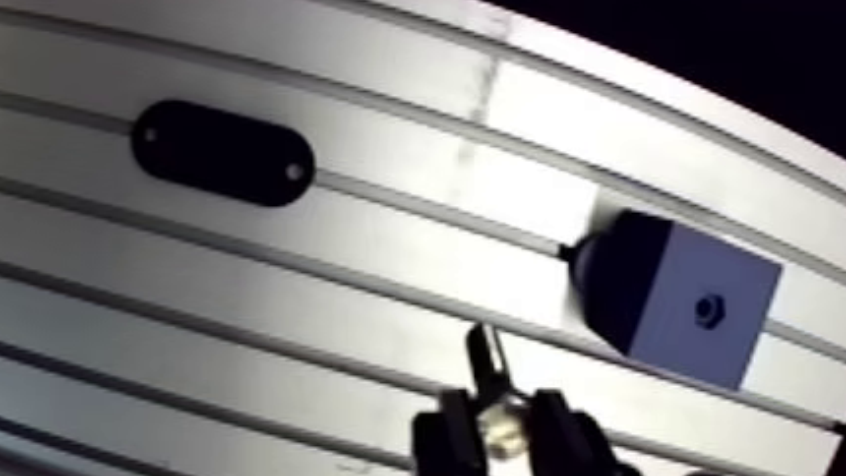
[request] With the gripper opened to 3 inches, will the black oval holder near 209,150 fit between the fingers?
[reply] Yes
